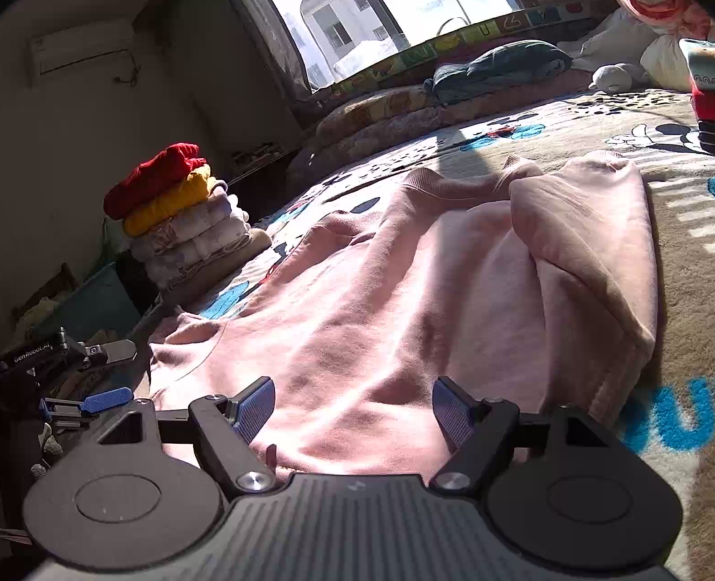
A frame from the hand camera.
**Question:** What depth would a depth sensor at the camera report for the pink sweatshirt at pixel (403, 292)? (Unit: centimetres) Round it.
**Answer:** 23

**Question:** is point (590, 208) further away than 10 centimetres from cam
**Answer:** yep

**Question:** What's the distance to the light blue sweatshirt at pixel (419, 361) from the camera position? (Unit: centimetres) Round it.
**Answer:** not in this picture

